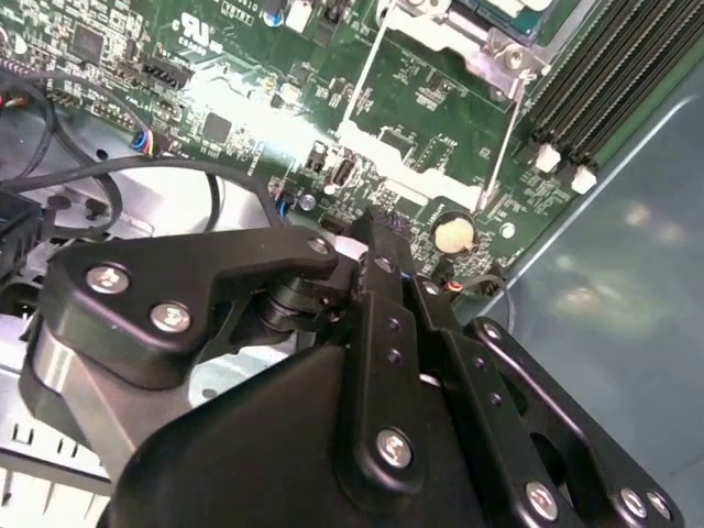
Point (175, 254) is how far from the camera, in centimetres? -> 8.2
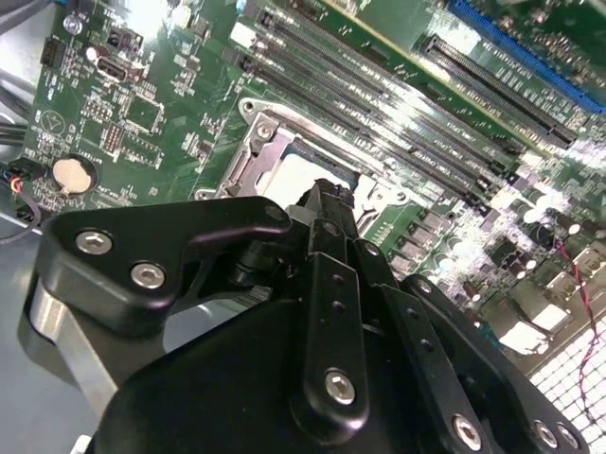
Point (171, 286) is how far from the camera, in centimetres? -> 7.0
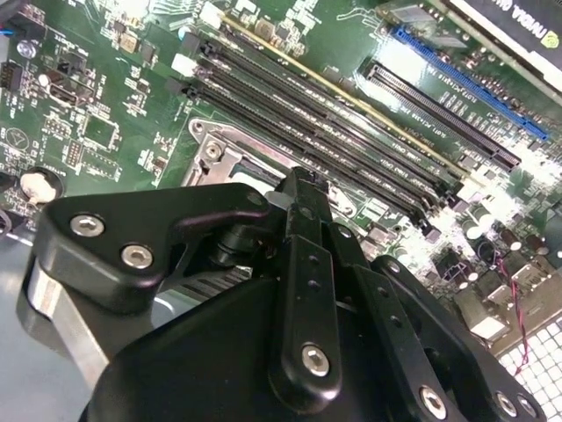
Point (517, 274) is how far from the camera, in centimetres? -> 19.7
